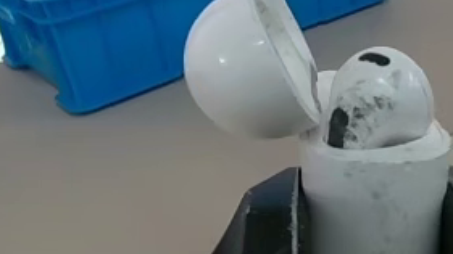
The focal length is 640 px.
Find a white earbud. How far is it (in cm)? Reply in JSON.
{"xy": [379, 100], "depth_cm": 7.9}
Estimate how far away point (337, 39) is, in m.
0.51
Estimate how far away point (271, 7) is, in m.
0.08
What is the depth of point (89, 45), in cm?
43.1
